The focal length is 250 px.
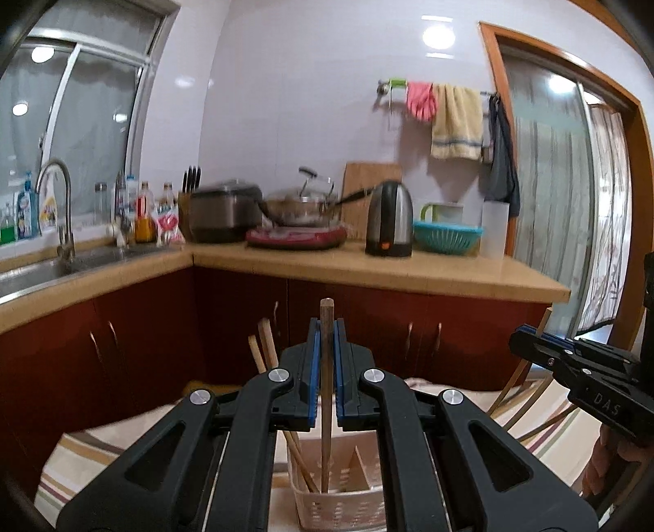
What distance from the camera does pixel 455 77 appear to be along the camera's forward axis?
83.8 centimetres

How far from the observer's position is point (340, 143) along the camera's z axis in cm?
108.3

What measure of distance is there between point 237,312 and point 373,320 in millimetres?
410

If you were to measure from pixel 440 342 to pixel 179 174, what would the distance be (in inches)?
58.63

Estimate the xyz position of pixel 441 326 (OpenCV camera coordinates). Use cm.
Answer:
(27.5, 15.0, 55.6)

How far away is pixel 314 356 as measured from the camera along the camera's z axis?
0.295 ft

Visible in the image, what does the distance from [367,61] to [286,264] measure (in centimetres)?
109.9

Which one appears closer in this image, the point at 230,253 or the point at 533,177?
the point at 230,253

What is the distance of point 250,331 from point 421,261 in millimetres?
547

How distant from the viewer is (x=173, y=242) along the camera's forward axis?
869 millimetres

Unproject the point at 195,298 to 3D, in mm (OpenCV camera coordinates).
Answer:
(-448, 116, 764)

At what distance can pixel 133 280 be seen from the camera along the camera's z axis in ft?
1.68

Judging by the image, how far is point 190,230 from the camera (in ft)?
2.85

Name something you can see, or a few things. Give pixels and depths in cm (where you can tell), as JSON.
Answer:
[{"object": "kettle", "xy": [388, 219], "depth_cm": 68.5}, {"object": "brown wooden chopstick", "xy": [326, 401]}, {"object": "teal colander", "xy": [447, 236], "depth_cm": 77.1}, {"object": "white perforated utensil basket", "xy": [339, 508]}, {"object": "sink", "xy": [49, 270]}, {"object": "countertop", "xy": [408, 266]}]

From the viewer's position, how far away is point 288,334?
685 mm

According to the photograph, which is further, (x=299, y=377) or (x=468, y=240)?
(x=468, y=240)

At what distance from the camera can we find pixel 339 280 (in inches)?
23.48

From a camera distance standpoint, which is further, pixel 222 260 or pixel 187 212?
pixel 187 212
